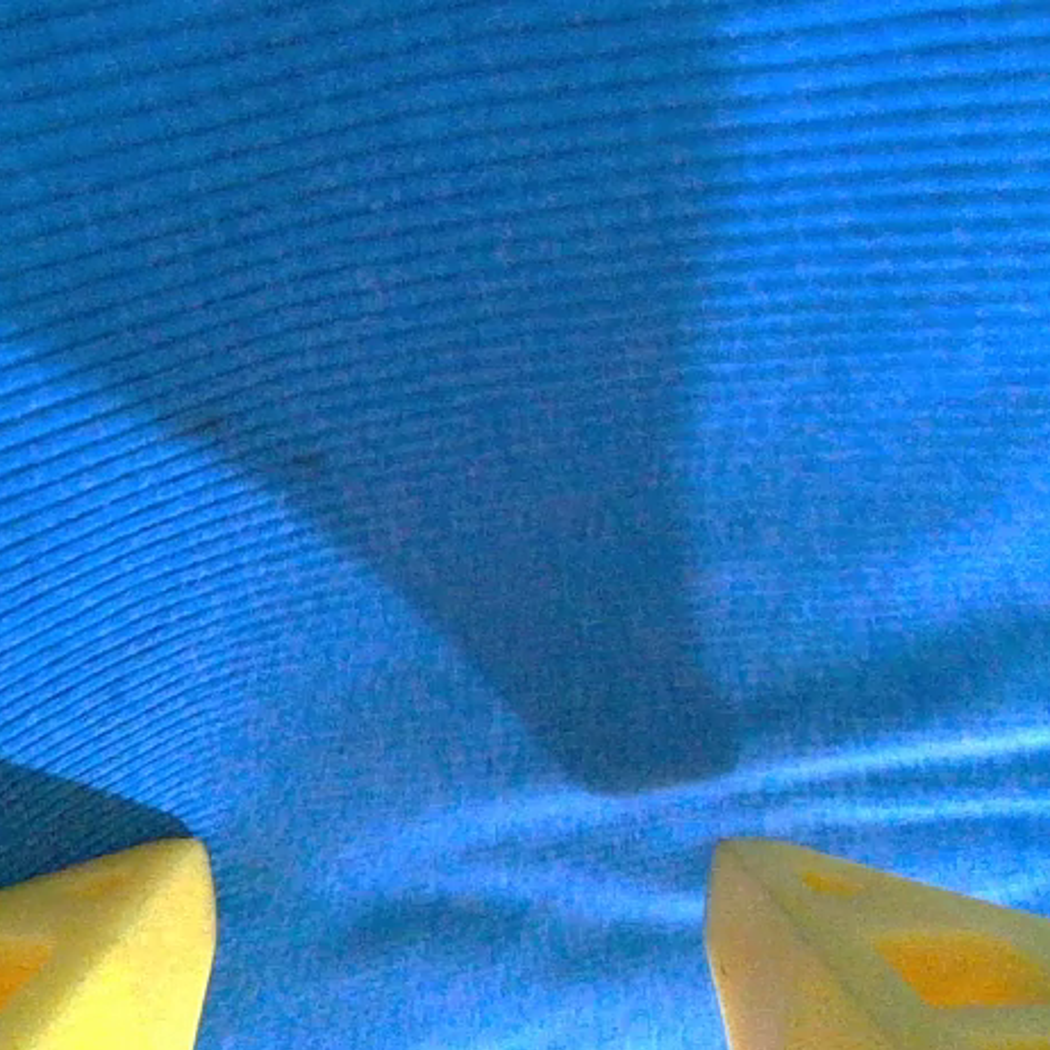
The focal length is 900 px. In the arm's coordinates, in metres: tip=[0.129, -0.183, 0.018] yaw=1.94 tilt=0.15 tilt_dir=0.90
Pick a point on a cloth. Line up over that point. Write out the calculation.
Cloth: at (462, 460)
Where the gripper would land: (455, 831)
Offset right in the picture ≈ 0.001 m
Offset up in the picture ≈ 0.047 m
Picture right, in the arm's axes = (cos(yaw), sin(yaw)) = (cos(1.94), sin(1.94)) = (-0.361, 0.933)
Picture up, in the arm's axes = (-sin(yaw), cos(yaw)) = (-0.933, -0.361)
Move = offset right × picture right + offset up × picture up = 0.001 × (-0.361, 0.933) + 0.047 × (-0.933, -0.361) = (-0.044, -0.016) m
New position = tip + move = (0.129, -0.183) + (-0.044, -0.016) = (0.085, -0.199) m
Length of the move = √((-0.044)² + (-0.016)²) = 0.047 m
Lined up already (within 0.02 m)? 0.047 ≥ 0.02, so no
